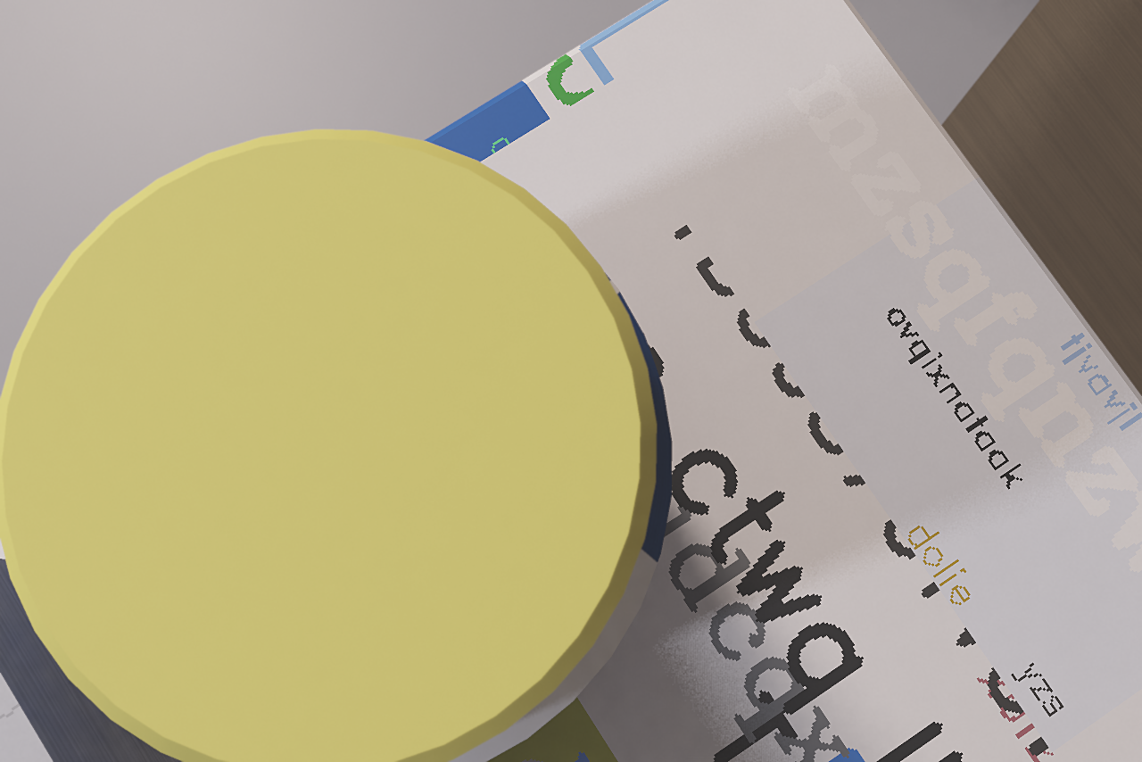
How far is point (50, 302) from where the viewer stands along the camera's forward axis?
14.5 centimetres

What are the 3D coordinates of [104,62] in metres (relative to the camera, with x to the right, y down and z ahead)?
(-0.366, -0.249, 0.985)

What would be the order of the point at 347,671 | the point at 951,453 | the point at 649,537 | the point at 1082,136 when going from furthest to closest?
the point at 1082,136, the point at 951,453, the point at 649,537, the point at 347,671

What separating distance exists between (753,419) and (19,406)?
152 mm

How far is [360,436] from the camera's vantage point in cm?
14.2

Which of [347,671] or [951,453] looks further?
[951,453]

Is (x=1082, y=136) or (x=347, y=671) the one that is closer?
(x=347, y=671)

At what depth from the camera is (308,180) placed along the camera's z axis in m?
0.147

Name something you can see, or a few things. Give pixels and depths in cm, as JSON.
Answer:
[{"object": "jar", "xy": [333, 458], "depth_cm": 14.2}]

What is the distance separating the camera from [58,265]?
95.7cm

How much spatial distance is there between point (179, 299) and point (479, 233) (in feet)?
0.116

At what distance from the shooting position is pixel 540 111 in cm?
26.8

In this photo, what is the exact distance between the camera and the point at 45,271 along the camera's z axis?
3.137ft

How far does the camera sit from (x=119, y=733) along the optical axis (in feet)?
0.655

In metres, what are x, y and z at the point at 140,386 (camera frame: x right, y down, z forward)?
(-0.049, 0.001, 0.143)

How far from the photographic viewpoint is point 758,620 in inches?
9.83

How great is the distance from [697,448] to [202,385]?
0.132m

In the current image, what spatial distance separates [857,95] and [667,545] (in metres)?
0.104
